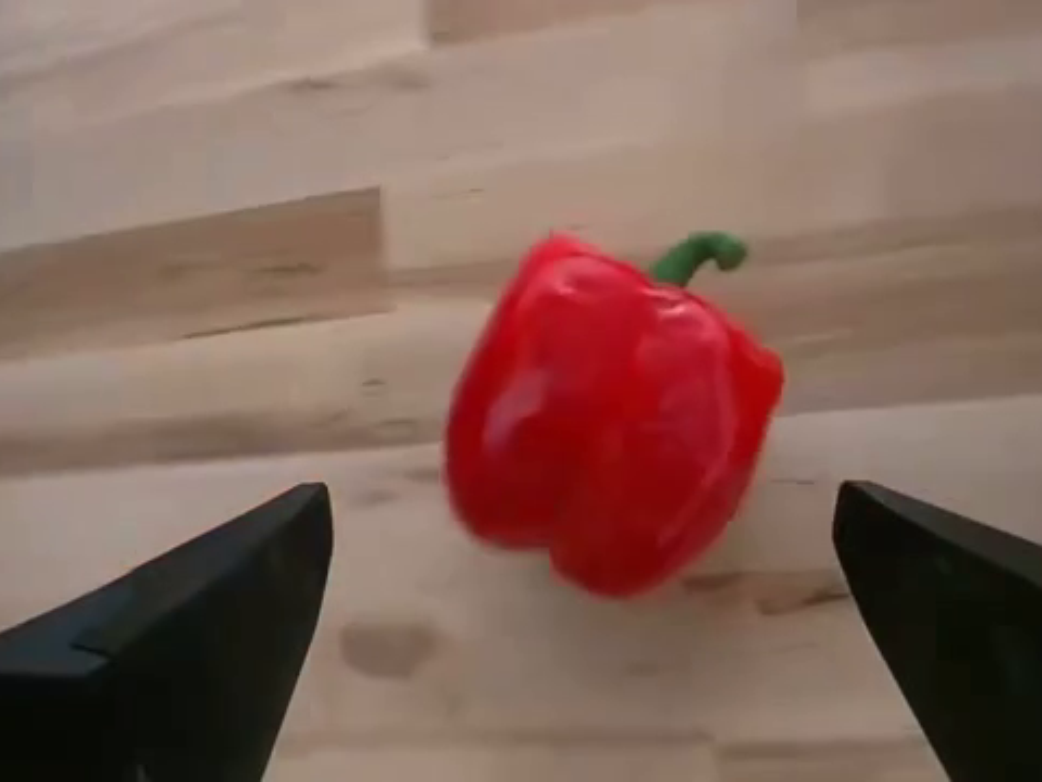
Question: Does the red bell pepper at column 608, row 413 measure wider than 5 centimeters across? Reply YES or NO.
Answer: YES.

